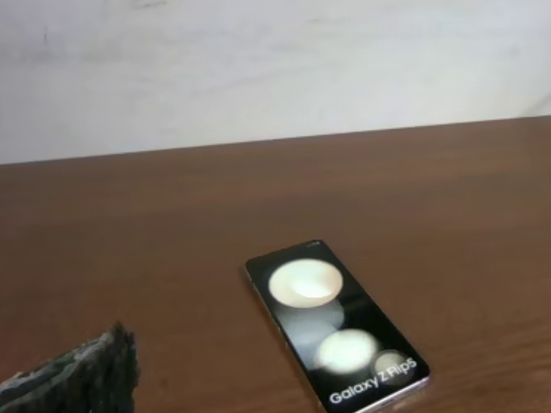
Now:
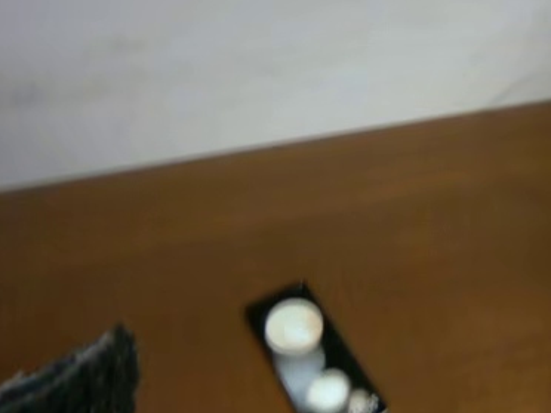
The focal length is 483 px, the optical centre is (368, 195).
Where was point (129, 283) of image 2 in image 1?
[115, 242]
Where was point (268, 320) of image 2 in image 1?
[274, 273]
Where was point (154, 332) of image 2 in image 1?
[133, 286]
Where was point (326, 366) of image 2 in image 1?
[345, 326]
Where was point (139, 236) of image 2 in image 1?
[137, 204]
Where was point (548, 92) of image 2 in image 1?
out of view
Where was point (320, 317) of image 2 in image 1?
[340, 274]
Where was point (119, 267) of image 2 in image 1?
[107, 228]
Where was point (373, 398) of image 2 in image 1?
[409, 363]
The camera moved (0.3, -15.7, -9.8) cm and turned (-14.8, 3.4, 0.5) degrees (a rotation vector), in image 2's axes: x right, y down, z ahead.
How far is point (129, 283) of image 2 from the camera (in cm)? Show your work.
In image 1: (115, 242)
Lens distortion: small
Corrected for the turn = (115, 242) rotated by (14.8, -3.4, -0.5) degrees = (75, 118)
Shift in y = 118 - 283 = -165 px
Pixels from centre = 118 - 195 = -77 px
Depth = (focal length * move down - pixels from centre * move ahead) / shift = (483 * (-15.7) - (-77) * (-9.8)) / (-165) = (-7583.1 - 754.6) / (-165) = -8337.7 / (-165) = 50.5 cm
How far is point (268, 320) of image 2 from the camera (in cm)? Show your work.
In image 1: (274, 273)
Lens distortion: small
Corrected for the turn = (274, 273) rotated by (14.8, -3.4, -0.5) degrees = (245, 149)
Shift in y = 149 - 320 = -171 px
Pixels from centre = 149 - 195 = -46 px
Depth = (focal length * move down - pixels from centre * move ahead) / shift = (483 * (-15.7) - (-46) * (-9.8)) / (-171) = (-7583.1 - 450.8) / (-171) = -8033.9 / (-171) = 47.0 cm
